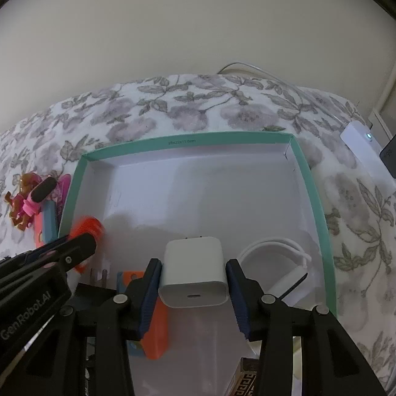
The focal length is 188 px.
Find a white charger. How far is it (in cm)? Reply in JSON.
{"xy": [192, 275], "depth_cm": 9.9}
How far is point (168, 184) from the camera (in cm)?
18.2
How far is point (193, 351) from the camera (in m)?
0.12
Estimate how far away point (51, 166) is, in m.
0.22
